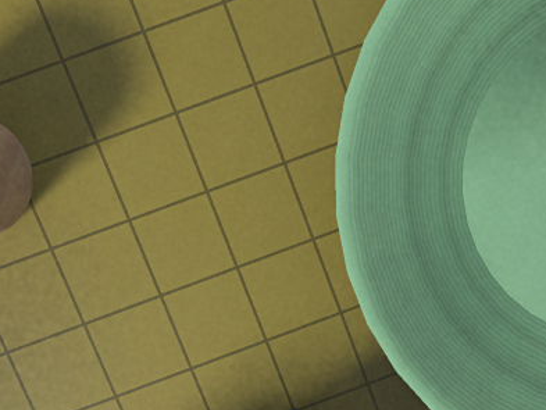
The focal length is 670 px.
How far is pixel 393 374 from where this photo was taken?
19.6 centimetres

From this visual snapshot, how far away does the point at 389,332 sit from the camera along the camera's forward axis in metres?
0.173

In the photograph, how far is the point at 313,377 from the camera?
19.7 centimetres

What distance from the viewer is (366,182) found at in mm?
171

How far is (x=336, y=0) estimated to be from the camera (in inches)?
7.32

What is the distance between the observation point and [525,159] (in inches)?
7.24

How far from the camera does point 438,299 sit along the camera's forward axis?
0.592ft

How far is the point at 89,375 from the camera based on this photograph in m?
0.200

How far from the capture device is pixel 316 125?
7.46 inches
